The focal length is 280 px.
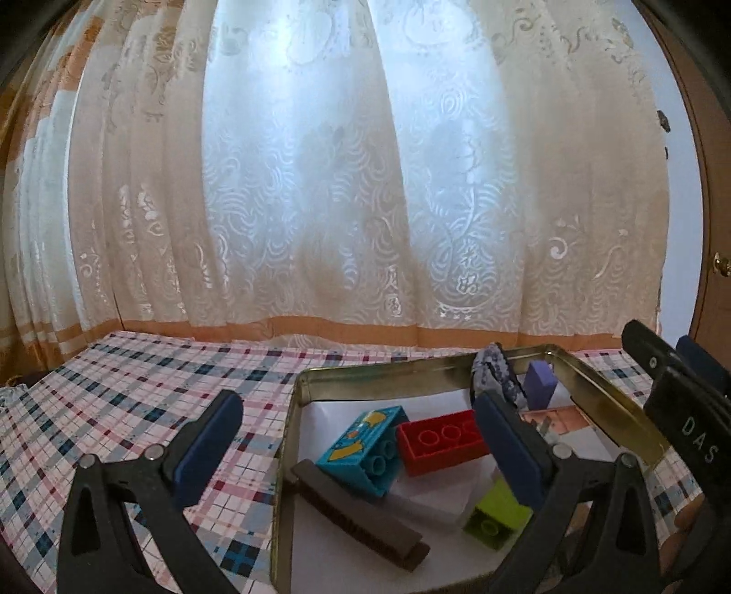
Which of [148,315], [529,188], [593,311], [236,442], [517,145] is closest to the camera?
[236,442]

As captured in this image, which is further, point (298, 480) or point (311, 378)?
point (311, 378)

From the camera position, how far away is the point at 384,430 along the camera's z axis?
17.2 cm

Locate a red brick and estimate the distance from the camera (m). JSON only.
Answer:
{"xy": [441, 441], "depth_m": 0.157}

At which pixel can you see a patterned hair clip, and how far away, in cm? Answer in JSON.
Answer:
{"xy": [494, 370], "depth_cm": 22.0}

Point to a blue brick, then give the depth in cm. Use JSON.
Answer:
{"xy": [366, 448], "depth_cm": 15.7}

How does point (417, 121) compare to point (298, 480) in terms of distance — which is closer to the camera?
point (298, 480)

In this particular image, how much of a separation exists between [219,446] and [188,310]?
0.40m

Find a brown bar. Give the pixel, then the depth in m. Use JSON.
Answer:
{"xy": [361, 517], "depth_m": 0.126}

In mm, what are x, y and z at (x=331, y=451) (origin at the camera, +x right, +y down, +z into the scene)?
(-17, 92, 170)

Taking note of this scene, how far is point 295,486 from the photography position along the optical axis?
15.8 cm

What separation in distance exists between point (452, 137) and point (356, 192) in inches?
5.23

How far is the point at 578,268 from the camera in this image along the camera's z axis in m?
0.29

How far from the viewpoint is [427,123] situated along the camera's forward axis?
0.26m

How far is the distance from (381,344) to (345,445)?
219 millimetres

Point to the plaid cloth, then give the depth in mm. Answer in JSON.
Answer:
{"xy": [137, 402], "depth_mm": 250}

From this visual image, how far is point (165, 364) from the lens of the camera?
34.1cm

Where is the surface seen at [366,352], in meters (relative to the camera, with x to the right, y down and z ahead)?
(0.012, 0.053, 0.370)

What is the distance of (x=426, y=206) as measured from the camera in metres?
0.31

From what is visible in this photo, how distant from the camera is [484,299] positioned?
1.094 ft

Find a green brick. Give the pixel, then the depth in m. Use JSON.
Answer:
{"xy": [496, 517], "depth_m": 0.109}

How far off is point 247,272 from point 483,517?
38.5cm

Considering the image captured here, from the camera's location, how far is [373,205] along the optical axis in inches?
11.93
